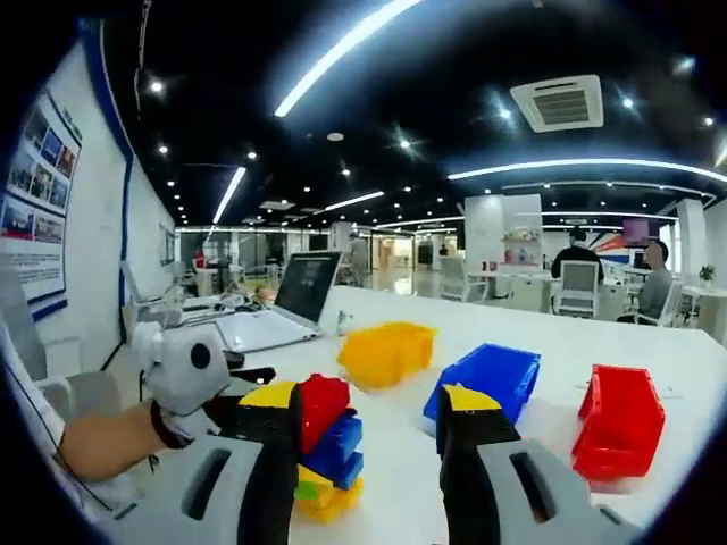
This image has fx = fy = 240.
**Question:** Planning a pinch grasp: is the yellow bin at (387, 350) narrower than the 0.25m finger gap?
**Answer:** yes

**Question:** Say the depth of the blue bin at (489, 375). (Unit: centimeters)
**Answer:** 35cm

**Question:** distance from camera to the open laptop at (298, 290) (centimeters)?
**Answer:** 78cm

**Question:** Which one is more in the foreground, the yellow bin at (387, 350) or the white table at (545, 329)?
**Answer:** the yellow bin

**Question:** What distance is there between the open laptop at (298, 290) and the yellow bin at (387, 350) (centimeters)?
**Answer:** 48cm

